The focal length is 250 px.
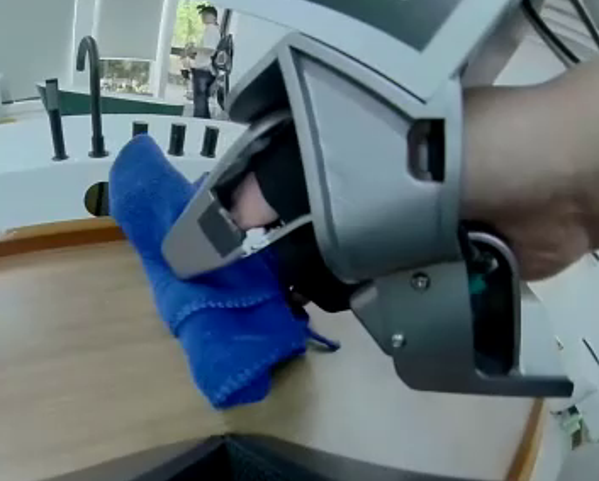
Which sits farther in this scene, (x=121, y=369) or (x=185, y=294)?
(x=185, y=294)

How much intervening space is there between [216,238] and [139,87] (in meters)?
3.905

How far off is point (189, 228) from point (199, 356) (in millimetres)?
62

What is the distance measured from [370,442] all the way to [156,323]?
0.454 ft

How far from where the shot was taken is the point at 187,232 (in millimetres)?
116

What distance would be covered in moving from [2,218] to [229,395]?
74.9 centimetres

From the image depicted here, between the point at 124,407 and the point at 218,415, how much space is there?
0.144 ft

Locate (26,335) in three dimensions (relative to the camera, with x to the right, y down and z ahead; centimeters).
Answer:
(-13.4, 4.0, 7.5)

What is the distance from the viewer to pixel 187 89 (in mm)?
3196

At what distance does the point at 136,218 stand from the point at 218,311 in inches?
3.09

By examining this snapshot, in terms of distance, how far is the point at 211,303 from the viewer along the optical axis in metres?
0.121

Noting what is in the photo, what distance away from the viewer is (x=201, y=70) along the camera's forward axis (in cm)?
269.7

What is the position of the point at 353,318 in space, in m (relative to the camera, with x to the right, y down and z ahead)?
(0.042, 0.056, 0.190)

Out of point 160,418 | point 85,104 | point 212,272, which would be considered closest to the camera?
point 160,418

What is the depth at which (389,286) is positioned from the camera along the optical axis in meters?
0.091

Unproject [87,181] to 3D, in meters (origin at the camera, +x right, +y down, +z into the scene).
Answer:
(-0.505, -0.182, 0.512)

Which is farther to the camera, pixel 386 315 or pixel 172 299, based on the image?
pixel 172 299

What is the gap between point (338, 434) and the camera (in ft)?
0.375

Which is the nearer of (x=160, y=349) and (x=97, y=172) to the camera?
(x=160, y=349)

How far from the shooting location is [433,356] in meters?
0.090

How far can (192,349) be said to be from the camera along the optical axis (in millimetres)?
107

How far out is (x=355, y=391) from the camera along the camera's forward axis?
0.140 metres

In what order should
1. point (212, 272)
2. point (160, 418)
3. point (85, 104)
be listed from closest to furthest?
point (160, 418) → point (212, 272) → point (85, 104)
